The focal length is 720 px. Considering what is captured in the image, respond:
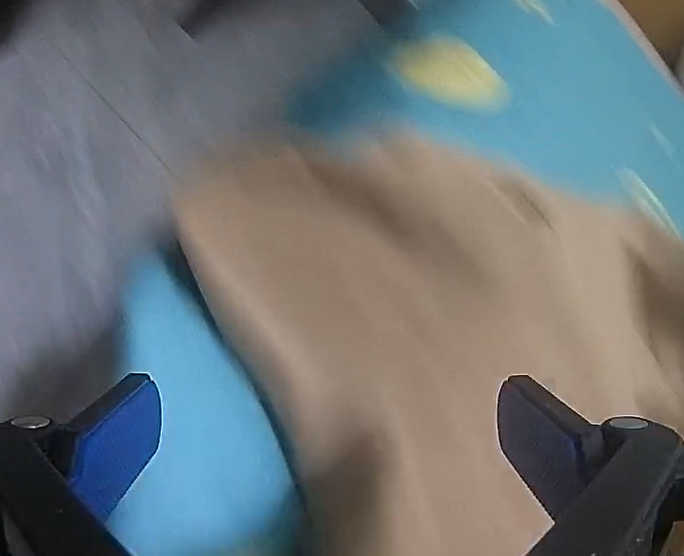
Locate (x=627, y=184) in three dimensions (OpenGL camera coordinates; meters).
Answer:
(0.209, 0.066, -0.494)

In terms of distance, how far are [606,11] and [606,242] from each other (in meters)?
0.467

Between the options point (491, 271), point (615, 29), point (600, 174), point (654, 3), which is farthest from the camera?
point (654, 3)

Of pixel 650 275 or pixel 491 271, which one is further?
pixel 650 275

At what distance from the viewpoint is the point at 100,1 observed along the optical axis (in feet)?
2.582

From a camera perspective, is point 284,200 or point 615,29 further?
point 615,29

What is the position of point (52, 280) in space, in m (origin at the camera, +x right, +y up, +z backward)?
(-0.264, -0.006, -0.619)

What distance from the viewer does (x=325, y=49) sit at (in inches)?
41.77

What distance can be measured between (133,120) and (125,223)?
0.132m

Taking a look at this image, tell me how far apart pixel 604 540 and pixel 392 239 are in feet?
0.580

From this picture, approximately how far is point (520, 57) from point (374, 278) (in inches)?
12.08

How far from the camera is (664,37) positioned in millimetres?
877

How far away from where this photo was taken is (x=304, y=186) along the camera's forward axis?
0.770 ft

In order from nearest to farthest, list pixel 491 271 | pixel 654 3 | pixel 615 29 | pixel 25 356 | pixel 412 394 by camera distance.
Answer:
pixel 412 394 < pixel 491 271 < pixel 25 356 < pixel 615 29 < pixel 654 3

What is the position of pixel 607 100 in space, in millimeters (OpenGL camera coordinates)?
(220, 143, -551)

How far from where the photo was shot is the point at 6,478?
83 mm

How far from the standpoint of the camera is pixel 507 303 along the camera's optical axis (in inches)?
10.43

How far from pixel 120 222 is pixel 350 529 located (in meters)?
0.570

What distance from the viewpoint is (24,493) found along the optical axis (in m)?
0.080

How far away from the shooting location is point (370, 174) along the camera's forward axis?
24.1 centimetres

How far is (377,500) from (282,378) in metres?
0.044

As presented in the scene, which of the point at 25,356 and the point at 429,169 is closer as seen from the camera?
the point at 429,169

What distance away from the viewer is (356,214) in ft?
0.787
